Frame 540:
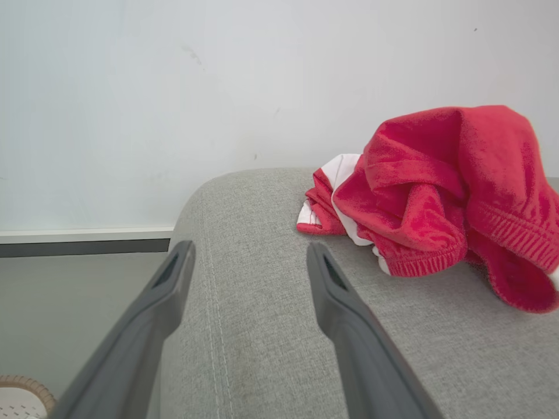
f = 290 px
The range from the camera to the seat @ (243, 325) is 179 mm.
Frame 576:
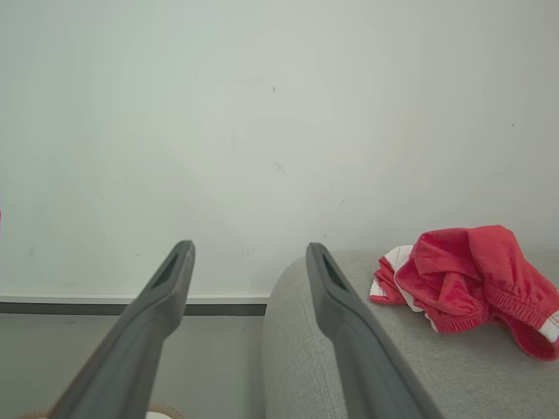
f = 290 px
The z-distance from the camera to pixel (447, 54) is 625 mm.
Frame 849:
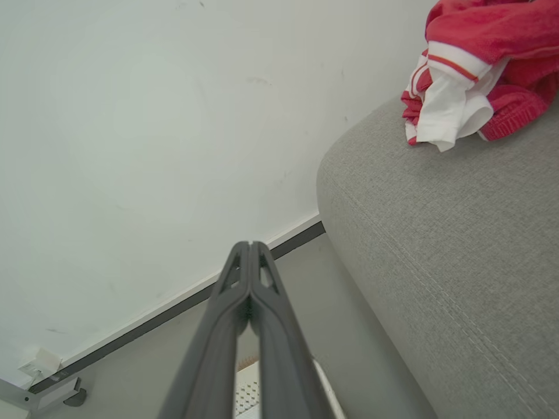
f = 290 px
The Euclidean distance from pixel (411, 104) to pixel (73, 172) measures 665 mm.
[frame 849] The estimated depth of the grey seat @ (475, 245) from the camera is 210 mm.
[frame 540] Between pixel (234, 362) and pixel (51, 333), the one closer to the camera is pixel (234, 362).
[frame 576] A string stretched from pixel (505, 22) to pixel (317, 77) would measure 396 mm.
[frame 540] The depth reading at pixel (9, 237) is 533 mm.
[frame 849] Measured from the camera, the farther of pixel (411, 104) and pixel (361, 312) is pixel (361, 312).
